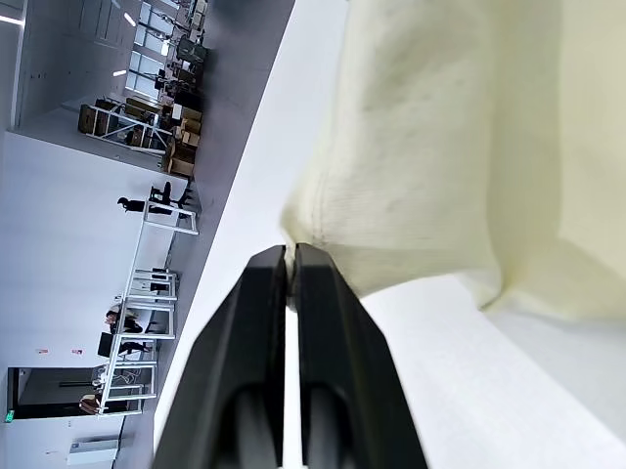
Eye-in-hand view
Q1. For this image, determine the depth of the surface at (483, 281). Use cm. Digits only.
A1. 10.5

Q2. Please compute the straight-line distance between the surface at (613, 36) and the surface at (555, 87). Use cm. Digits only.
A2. 2.0

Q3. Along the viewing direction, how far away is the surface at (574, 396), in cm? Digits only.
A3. 8.2

